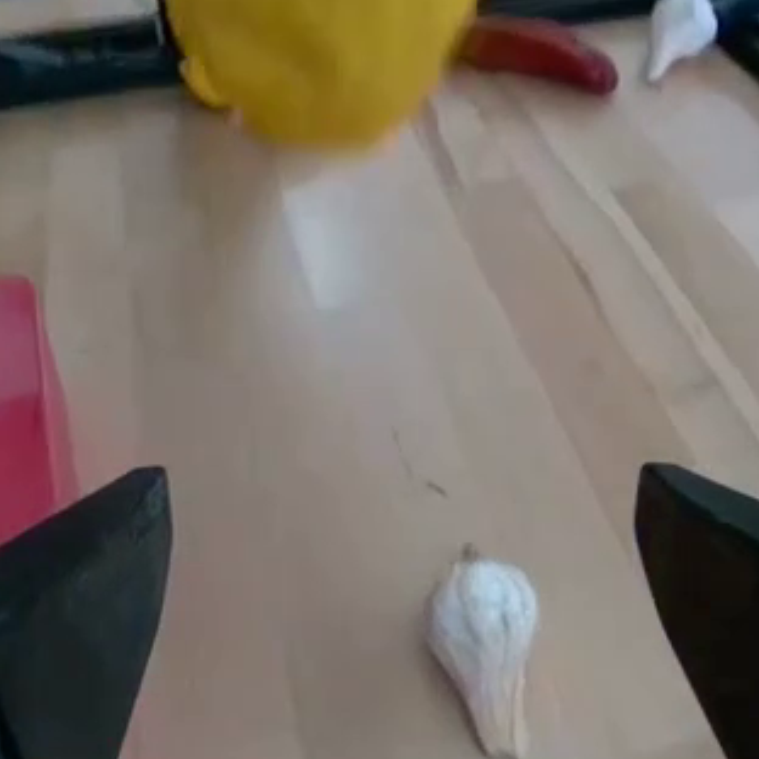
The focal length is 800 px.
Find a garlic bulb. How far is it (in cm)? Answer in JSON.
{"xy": [485, 633], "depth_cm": 26.7}
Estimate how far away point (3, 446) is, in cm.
36.6
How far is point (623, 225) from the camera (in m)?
0.446
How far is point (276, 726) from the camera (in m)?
0.282
